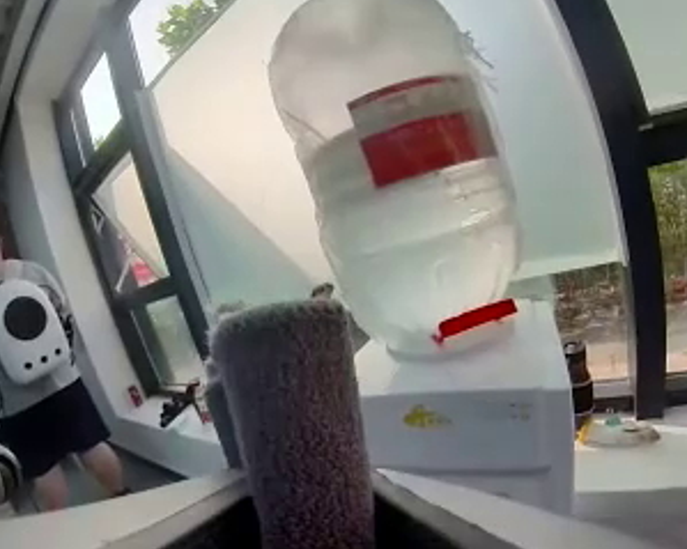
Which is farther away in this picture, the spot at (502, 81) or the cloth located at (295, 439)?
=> The spot at (502, 81).
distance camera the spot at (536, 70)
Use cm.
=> 76.4 cm.
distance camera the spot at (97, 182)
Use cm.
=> 191.2 cm.
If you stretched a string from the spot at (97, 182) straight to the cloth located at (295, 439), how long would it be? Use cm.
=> 249.4 cm.
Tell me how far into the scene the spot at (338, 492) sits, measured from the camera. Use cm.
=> 7.2 cm.
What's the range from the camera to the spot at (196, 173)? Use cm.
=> 146.8 cm.
